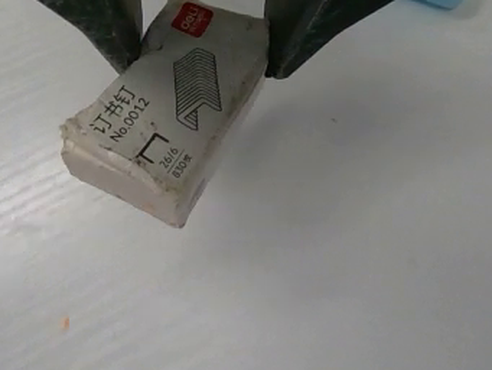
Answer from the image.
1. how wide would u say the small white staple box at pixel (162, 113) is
About 1.1 in across.
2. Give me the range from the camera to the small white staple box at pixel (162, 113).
Somewhere near 4.8 in.
